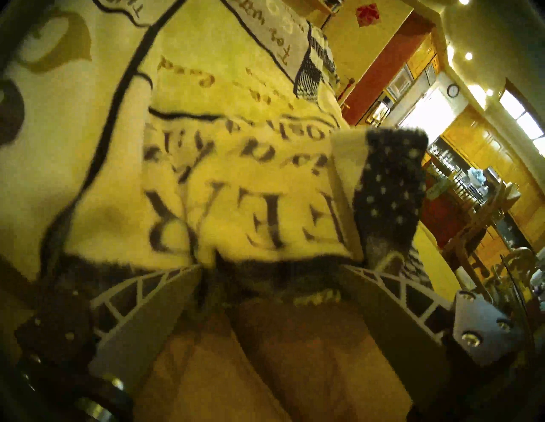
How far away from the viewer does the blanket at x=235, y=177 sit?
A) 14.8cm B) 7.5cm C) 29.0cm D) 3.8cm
A) 14.8cm
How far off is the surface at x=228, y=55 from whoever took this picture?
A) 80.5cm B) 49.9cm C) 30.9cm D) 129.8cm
C) 30.9cm
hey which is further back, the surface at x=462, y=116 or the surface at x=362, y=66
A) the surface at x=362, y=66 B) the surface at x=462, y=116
B) the surface at x=462, y=116
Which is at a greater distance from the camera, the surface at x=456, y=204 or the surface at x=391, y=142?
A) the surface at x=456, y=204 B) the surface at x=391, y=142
A) the surface at x=456, y=204
